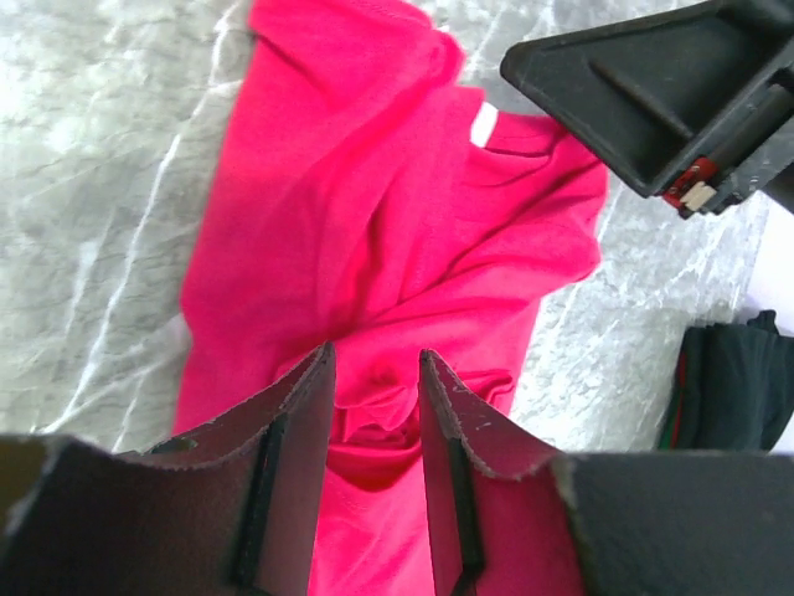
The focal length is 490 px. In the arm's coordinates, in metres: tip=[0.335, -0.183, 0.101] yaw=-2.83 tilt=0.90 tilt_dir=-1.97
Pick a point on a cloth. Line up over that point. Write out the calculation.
Cloth: at (376, 235)
Where the gripper would land: (273, 310)
Offset right in the image ≈ 0.051 m
Offset up in the image ≈ 0.029 m
Image right, in the arm's axes = (cos(yaw), sin(yaw)) = (cos(-2.83), sin(-2.83)) = (-0.952, -0.307)
Image up, in the arm's axes = (-sin(yaw), cos(yaw)) = (0.307, -0.952)
Move = offset right · image right + offset up · image up = 0.051 · (-0.952, -0.307) + 0.029 · (0.307, -0.952) = (-0.040, -0.043) m
Target = tip + move = (0.335, -0.183) + (-0.040, -0.043) = (0.295, -0.226) m
Length of the move = √((-0.040)² + (-0.043)²) = 0.059 m
Already lined up (within 0.02 m)? 0.059 ≥ 0.02, so no
